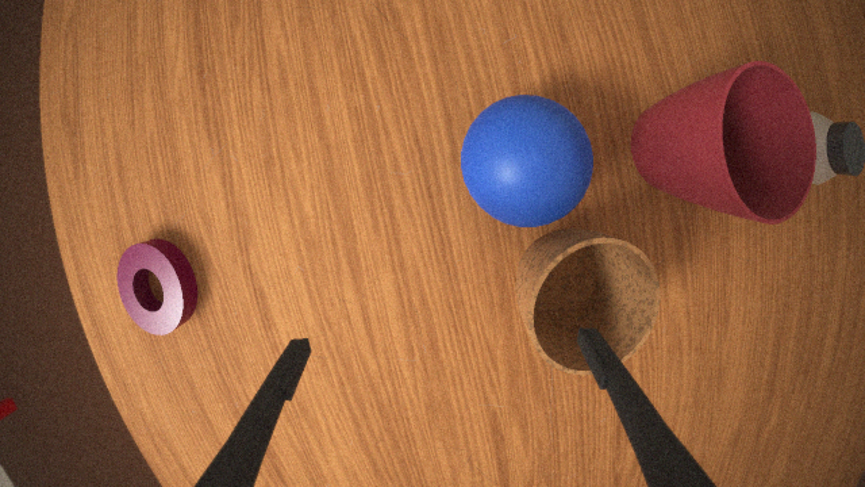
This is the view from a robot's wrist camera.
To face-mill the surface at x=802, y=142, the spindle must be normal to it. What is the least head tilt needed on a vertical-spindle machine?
About 89 deg
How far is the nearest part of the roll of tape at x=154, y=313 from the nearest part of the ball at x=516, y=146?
About 19 centimeters
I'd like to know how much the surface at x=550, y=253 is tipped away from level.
About 90 deg
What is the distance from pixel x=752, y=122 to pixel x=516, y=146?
About 15 centimeters
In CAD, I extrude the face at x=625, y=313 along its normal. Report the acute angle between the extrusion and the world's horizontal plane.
About 4 deg
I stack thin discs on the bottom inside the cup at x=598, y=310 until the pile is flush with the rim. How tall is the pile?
About 6 centimeters
